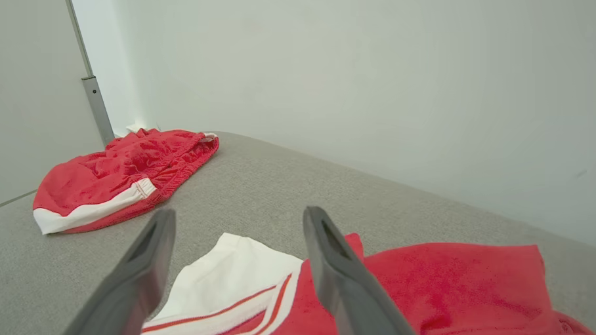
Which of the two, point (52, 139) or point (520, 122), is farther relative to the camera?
point (52, 139)

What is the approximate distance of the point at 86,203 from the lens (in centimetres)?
34.4

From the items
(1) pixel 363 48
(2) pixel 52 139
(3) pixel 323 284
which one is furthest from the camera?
(2) pixel 52 139

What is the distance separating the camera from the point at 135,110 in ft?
3.628

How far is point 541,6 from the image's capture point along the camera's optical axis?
0.420m

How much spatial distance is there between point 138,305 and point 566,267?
306 mm

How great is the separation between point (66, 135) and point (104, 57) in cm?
28.6

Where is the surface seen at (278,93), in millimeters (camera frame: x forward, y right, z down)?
(690, -41, -152)

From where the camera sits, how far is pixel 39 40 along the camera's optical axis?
2.842 ft

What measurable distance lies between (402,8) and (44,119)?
1004 millimetres

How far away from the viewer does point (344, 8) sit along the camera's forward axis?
1.827ft

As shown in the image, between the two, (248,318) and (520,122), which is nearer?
(248,318)

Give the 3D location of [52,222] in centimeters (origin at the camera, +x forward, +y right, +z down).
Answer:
(30.2, -25.8, 5.6)

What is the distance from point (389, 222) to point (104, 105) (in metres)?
1.031

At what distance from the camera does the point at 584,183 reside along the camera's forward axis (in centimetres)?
44.2

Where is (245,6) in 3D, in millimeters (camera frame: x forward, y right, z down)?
(671, -107, -319)

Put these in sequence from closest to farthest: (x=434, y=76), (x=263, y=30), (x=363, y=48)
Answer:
(x=434, y=76) → (x=363, y=48) → (x=263, y=30)

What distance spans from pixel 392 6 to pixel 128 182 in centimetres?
44.1

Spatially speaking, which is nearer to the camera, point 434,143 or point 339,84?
point 434,143

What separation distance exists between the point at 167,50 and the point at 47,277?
75.7 centimetres

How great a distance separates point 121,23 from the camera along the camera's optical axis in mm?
974

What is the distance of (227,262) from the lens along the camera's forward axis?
247 mm

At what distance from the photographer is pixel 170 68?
89.4 cm
